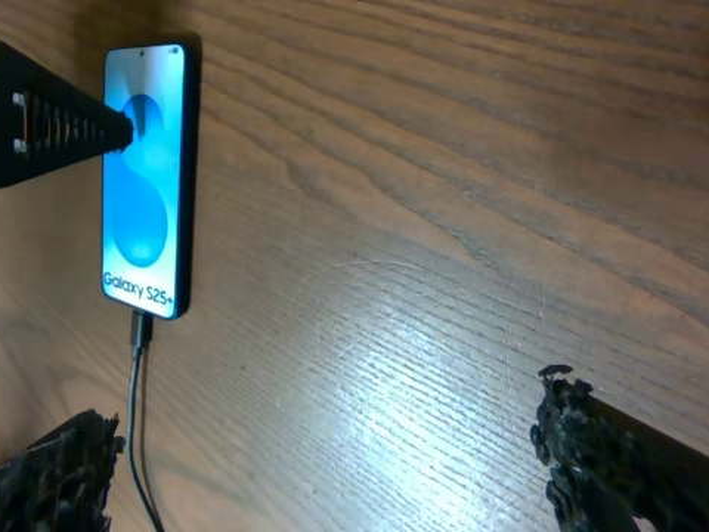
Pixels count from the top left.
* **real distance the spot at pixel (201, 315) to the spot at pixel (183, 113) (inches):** 5
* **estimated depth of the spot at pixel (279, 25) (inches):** 9
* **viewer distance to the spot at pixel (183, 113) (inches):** 10
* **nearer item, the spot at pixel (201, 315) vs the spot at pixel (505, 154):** spot at pixel (505, 154)
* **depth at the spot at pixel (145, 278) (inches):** 11
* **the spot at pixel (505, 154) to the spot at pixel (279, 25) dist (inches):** 5
